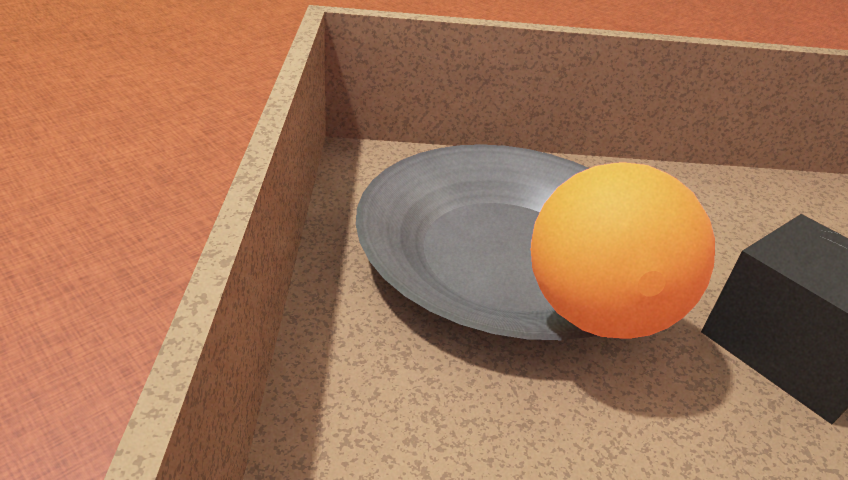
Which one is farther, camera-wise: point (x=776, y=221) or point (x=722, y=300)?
Point (x=776, y=221).
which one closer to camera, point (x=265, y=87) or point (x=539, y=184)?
Point (x=539, y=184).
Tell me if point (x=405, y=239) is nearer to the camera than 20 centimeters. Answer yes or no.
No.
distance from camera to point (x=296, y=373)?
~22.8 centimeters.
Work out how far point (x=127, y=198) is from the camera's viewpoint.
~30.8 centimeters.
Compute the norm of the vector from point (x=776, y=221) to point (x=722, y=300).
~11.5 centimeters.
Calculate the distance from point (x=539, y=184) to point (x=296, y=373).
~16.2 centimeters.
